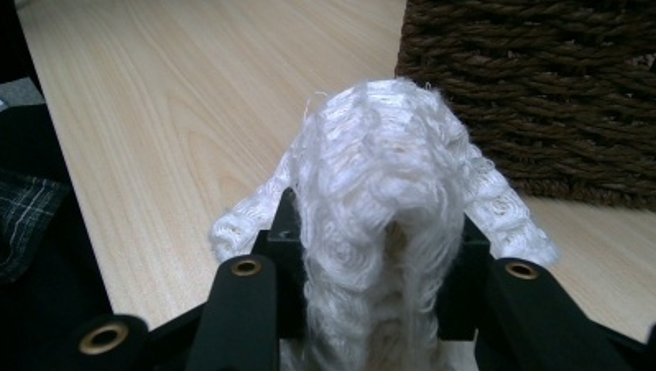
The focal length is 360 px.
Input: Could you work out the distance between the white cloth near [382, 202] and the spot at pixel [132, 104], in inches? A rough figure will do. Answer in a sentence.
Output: The Euclidean distance from the white cloth near [382, 202] to the spot at pixel [132, 104] measures 8 inches.
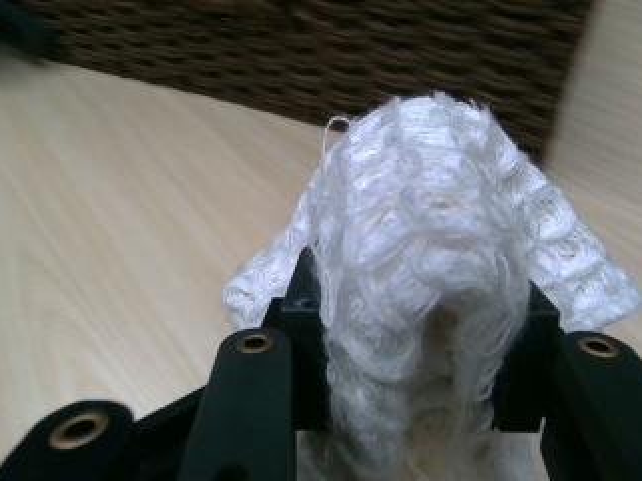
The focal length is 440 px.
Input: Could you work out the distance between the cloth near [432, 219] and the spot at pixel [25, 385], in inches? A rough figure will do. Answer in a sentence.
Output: The Euclidean distance from the cloth near [432, 219] to the spot at pixel [25, 385] measures 7 inches.
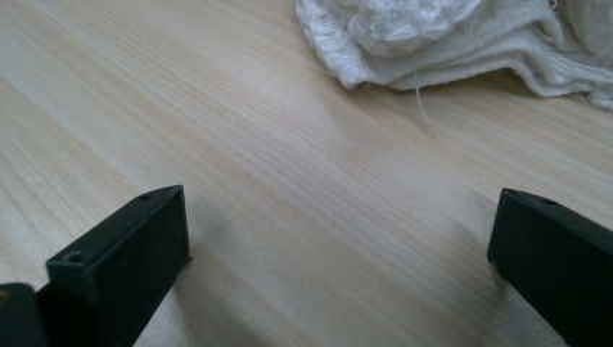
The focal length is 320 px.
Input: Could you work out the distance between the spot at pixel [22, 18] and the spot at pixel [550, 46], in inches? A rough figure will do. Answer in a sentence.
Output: The Euclidean distance from the spot at pixel [22, 18] to the spot at pixel [550, 46] measures 9 inches.
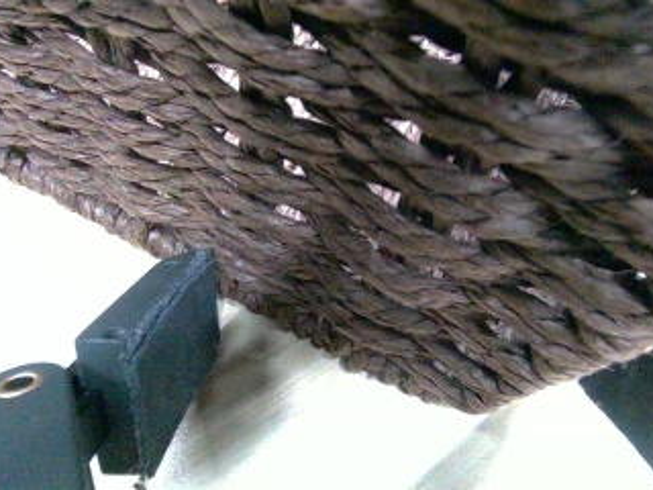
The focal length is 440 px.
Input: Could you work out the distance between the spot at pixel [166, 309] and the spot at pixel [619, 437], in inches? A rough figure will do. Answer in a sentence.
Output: The Euclidean distance from the spot at pixel [166, 309] to the spot at pixel [619, 437] measures 4 inches.
